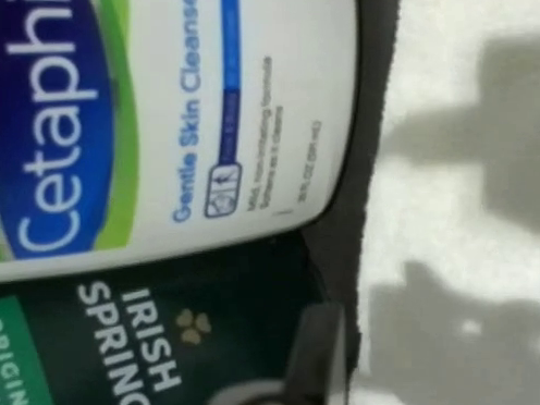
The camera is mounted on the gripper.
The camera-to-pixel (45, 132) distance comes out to 207 millimetres.
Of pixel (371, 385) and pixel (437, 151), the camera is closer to pixel (437, 151).
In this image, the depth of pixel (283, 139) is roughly 244 millimetres.
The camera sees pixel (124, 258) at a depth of 239 millimetres.
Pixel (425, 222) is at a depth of 220 millimetres.
